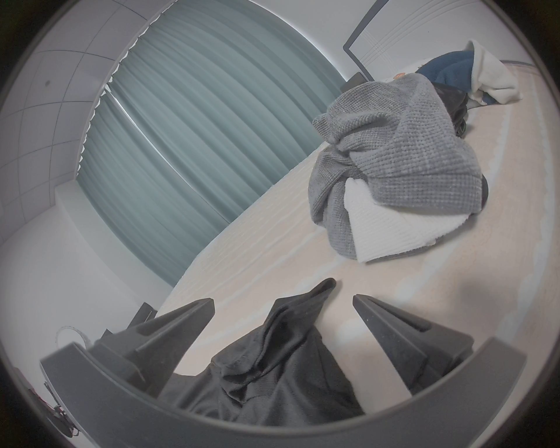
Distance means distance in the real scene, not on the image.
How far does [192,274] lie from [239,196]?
836 mm

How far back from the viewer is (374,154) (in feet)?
0.292

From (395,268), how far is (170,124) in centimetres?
174.7

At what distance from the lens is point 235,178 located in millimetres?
1300

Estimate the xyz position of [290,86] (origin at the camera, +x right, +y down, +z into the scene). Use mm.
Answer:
(91, -1136, 979)

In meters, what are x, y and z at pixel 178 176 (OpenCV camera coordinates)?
(-0.988, -0.463, 1.273)

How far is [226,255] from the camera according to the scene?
1.682 feet

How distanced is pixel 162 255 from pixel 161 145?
1379 mm

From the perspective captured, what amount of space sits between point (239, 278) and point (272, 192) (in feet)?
1.963

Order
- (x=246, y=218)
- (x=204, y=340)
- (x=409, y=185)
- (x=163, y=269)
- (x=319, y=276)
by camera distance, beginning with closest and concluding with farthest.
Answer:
(x=409, y=185), (x=319, y=276), (x=204, y=340), (x=246, y=218), (x=163, y=269)

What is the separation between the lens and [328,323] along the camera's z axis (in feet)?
0.363

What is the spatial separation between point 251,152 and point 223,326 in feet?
4.183

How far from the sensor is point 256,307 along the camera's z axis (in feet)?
0.626

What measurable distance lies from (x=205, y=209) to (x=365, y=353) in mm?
1587

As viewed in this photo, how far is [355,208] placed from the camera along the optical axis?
132 millimetres

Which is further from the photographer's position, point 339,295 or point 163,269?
point 163,269

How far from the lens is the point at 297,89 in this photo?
0.989 meters

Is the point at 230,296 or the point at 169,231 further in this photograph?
the point at 169,231

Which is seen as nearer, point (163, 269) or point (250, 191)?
point (250, 191)

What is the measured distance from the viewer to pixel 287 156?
1.225 meters

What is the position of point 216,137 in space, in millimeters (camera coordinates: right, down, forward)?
(-546, -747, 1141)

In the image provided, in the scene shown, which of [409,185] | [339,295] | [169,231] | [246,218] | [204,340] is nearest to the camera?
[409,185]

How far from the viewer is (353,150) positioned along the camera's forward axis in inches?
5.21
